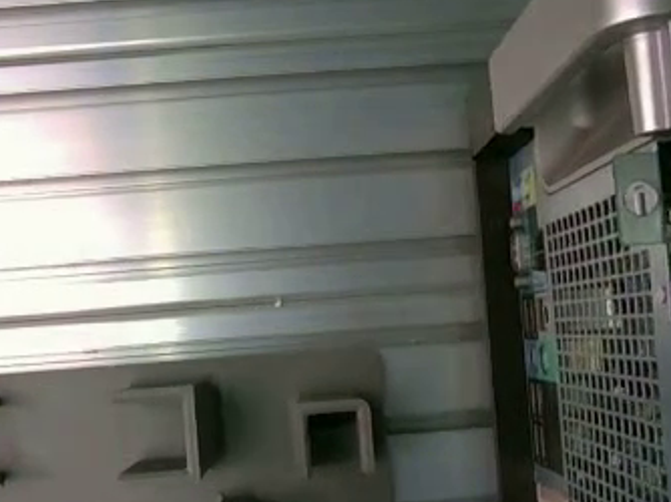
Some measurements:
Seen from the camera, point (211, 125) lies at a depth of 365 mm.
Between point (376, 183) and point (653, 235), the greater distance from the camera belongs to point (376, 183).
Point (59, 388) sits 345 mm from the camera.
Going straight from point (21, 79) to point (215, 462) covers 195 mm.
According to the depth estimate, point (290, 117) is 366 mm from the camera.
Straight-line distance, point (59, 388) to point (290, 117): 159 mm.
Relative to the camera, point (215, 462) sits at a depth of 345 mm.
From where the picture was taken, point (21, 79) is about 364 mm away.
